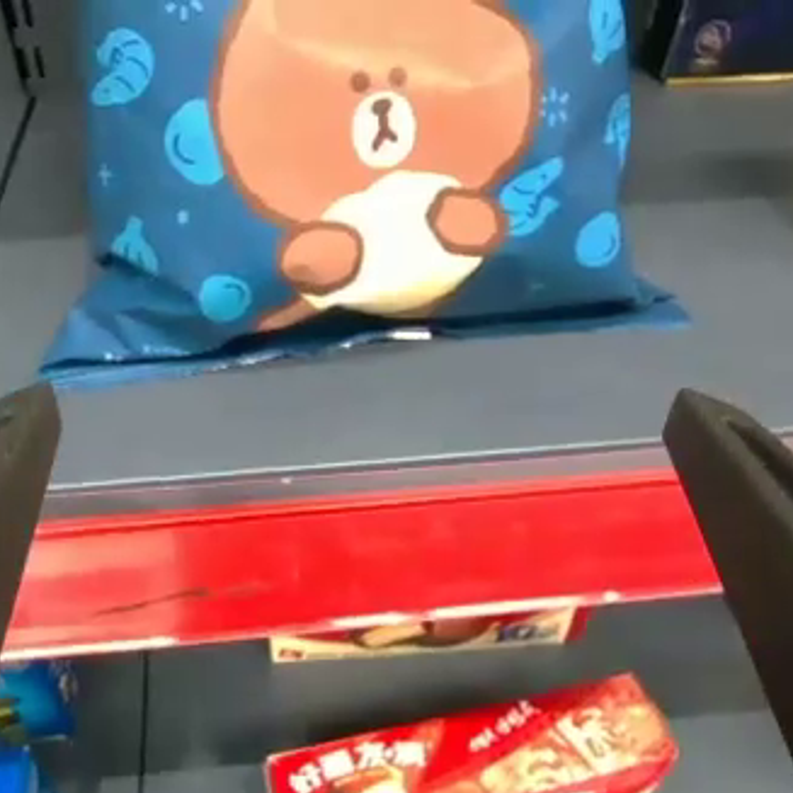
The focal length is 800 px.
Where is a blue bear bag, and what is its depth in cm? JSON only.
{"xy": [360, 149], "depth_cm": 21.0}
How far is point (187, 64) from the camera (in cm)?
20.0
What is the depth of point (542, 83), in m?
0.21
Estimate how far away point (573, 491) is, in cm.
22.5
